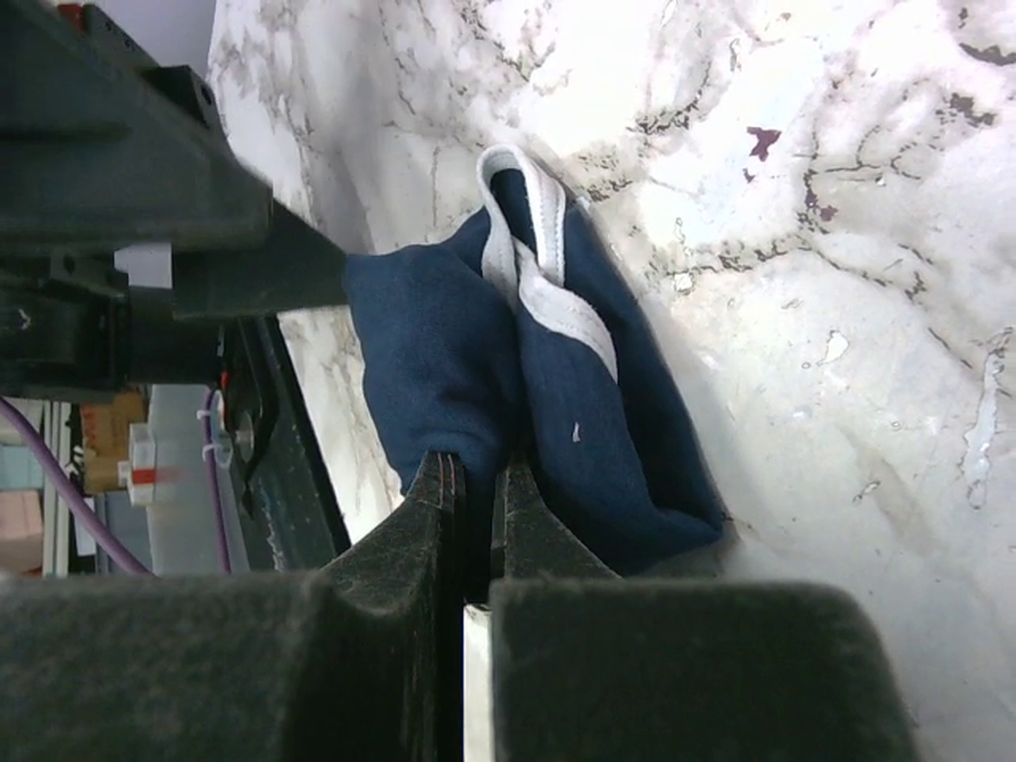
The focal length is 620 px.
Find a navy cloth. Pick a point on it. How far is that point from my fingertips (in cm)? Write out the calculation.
Where the fingertips would meet: pixel (488, 467), depth ≈ 14.9 cm
Navy cloth: pixel (464, 377), depth ≈ 13.4 cm
Forward = object depth - fingertip depth = 13.4 - 14.9 = -1.5 cm
Right of the fingertips ≈ -0.5 cm
Down from the fingertips ≈ -2.1 cm
Total distance = sqrt(forward^2 + right^2 + down^2) = sqrt((-1.5)^2 + (-0.5)^2 + (-2.1)^2) = 2.6 cm
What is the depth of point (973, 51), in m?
0.083
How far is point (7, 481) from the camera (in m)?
1.843
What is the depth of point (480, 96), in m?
0.180
